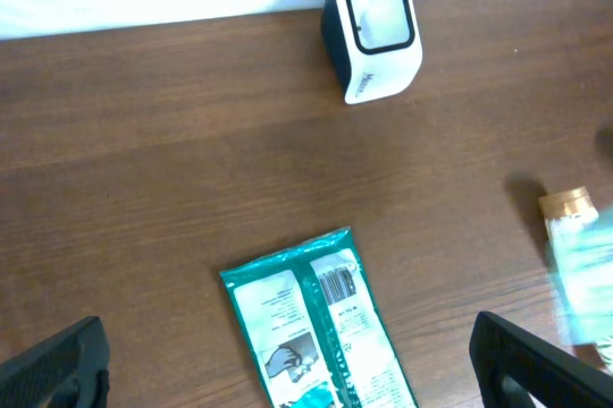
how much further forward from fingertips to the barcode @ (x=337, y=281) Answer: Still 0.227 m.
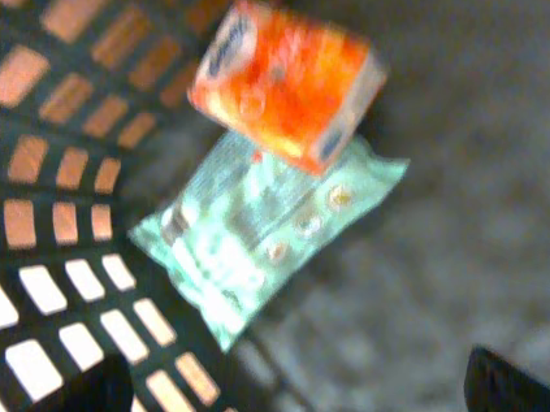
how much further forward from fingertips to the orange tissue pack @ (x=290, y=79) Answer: Still 0.115 m.
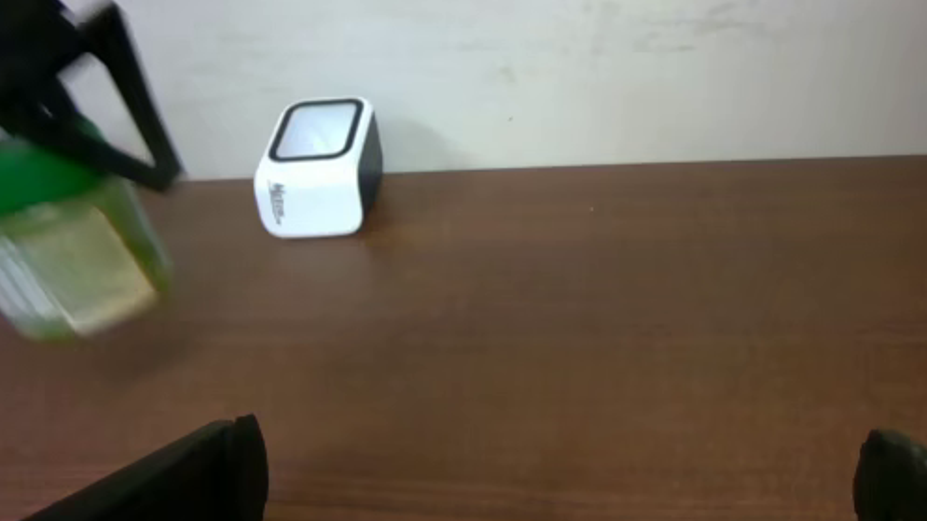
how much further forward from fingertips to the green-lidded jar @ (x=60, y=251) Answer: Still 0.160 m.
